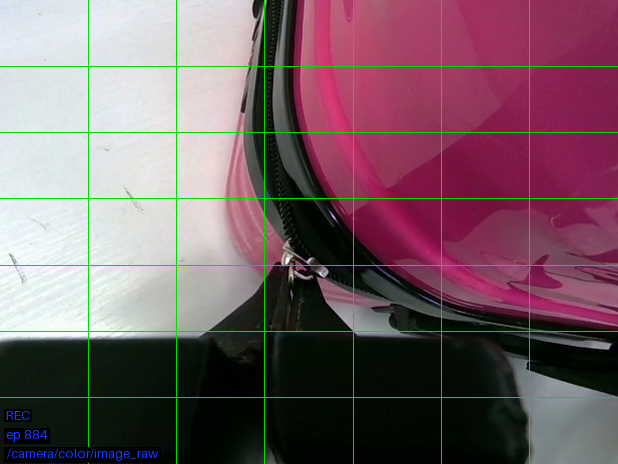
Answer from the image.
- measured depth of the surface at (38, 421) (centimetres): 2.8
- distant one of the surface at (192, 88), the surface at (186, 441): surface at (192, 88)
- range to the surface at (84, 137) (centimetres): 21.3
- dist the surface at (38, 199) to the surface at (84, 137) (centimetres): 4.1
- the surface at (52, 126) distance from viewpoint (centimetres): 20.8
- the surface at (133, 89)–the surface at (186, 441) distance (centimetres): 24.0
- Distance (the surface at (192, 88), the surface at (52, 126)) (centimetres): 8.1
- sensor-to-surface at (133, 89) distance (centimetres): 22.9
